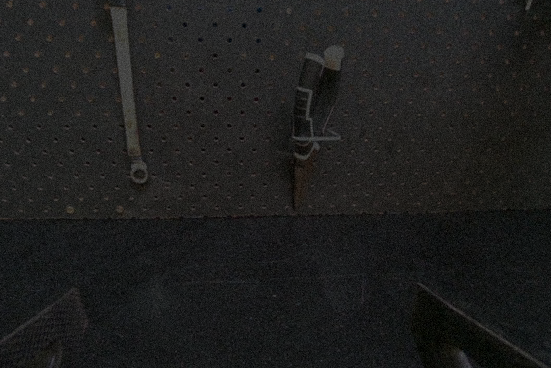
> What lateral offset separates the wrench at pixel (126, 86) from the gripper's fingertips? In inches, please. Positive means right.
-4.7
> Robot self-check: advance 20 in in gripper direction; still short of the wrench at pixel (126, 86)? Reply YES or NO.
NO
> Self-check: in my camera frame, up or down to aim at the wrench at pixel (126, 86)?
up
